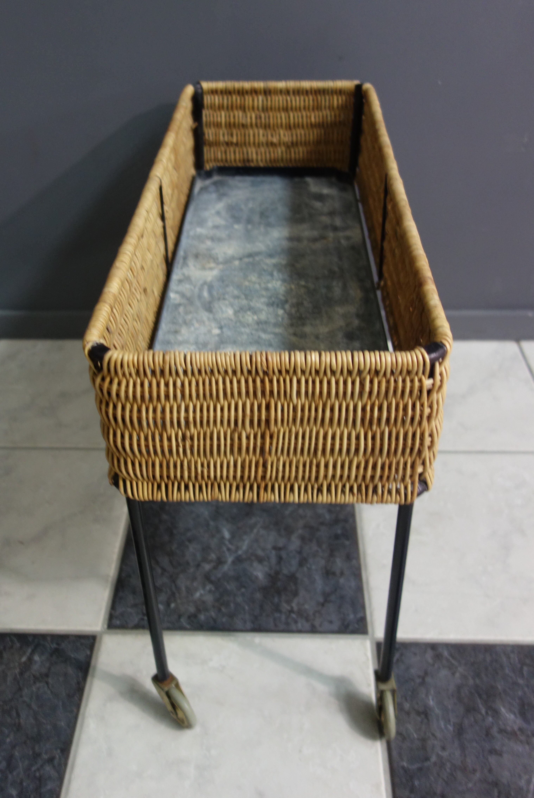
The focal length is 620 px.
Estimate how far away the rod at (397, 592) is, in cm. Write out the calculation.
Endpoints: (406, 504), (383, 681)
Actual size ~ 21.2 cm
Size in the image = sqrt((406 - 383)**2 + (681 - 504)**2) = 178 px
Depth = focal length * actual size / size in the image = 620 * 21.2 / 178 = 73.8 cm
